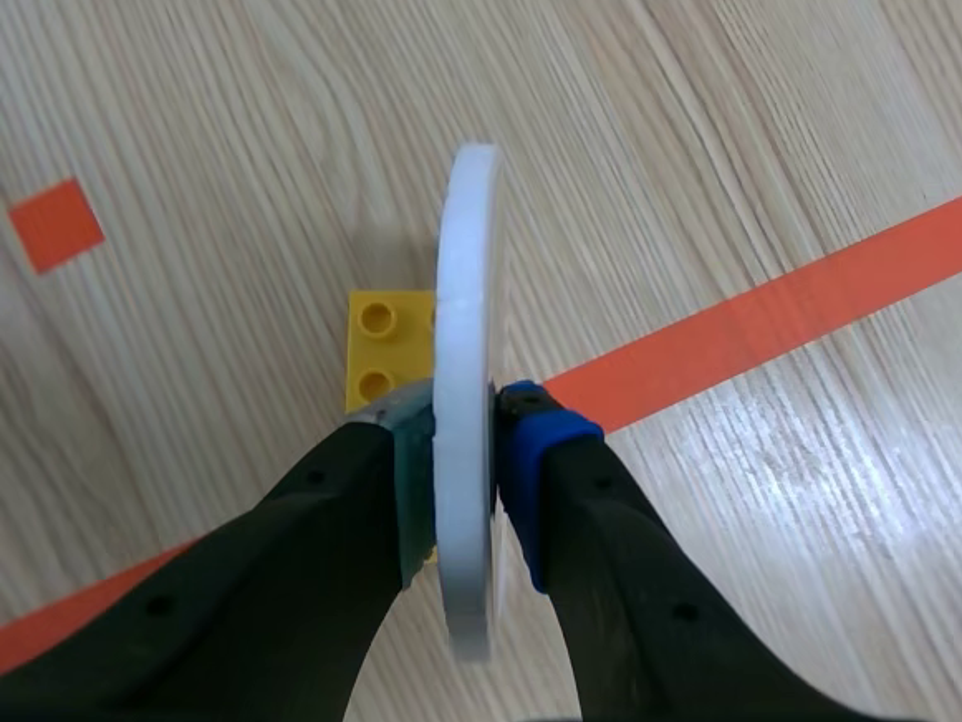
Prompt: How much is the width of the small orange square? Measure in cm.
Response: 2.0cm

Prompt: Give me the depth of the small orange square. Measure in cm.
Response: 17.4cm

